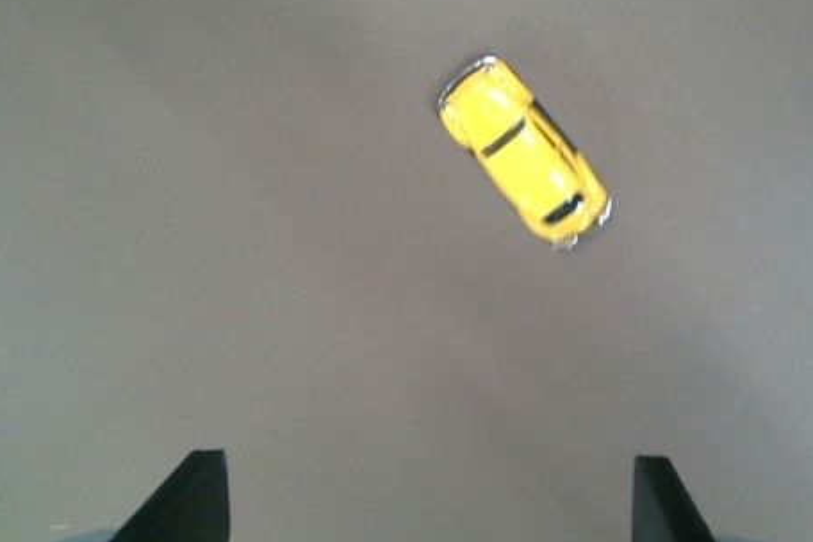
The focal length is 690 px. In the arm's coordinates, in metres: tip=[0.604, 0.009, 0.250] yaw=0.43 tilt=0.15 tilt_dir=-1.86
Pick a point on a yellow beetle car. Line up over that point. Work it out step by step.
Yellow beetle car: pixel (487, 109)
Going straight down, the gripper lands at: (501, 224)
Gap right in the picture ≈ -0.005 m
Gap up in the picture ≈ 0.068 m
Picture right, in the arm's axes = (cos(yaw), sin(yaw)) = (cos(0.43), sin(0.43)) = (0.909, 0.417)
Picture up, in the arm's axes = (-sin(yaw), cos(yaw)) = (-0.417, 0.909)
Move = gap right × picture right + gap up × picture up = -0.005 × (0.909, 0.417) + 0.068 × (-0.417, 0.909) = (-0.033, 0.060) m
New position = tip + move = (0.604, 0.009) + (-0.033, 0.060) = (0.571, 0.069) m
Distance to move = √((-0.033)² + 0.060²) = 0.068 m
Already lined up (within 0.02 m)? 0.068 ≥ 0.02, so no
